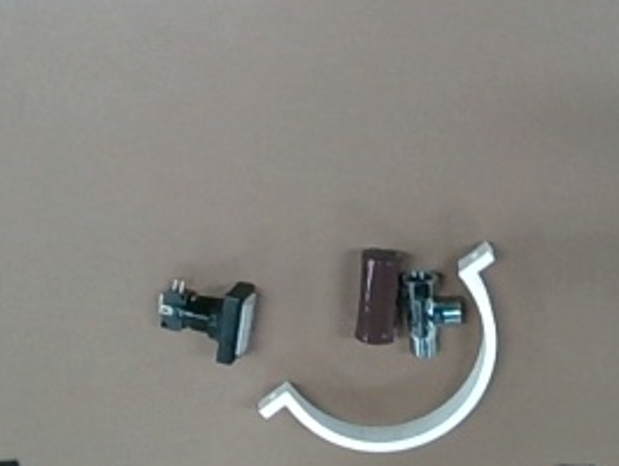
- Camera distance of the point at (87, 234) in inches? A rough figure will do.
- The depth is 25 inches.
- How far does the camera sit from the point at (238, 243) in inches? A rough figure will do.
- The depth is 25 inches.
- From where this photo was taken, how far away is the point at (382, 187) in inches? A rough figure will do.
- Close to 24 inches.
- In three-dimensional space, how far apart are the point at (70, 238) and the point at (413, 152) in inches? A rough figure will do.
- It's about 10 inches.
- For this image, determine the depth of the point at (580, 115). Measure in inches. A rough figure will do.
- About 24 inches.
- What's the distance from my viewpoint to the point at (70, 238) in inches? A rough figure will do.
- Around 25 inches.
